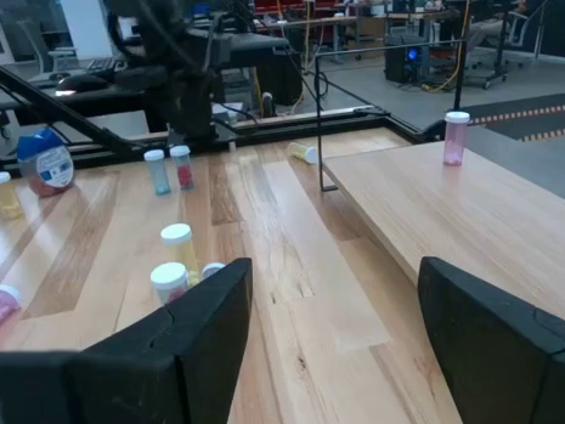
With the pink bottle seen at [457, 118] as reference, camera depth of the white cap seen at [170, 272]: closer.
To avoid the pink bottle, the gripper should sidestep left.
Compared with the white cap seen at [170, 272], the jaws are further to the right in the image.
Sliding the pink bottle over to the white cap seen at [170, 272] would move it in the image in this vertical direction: down.
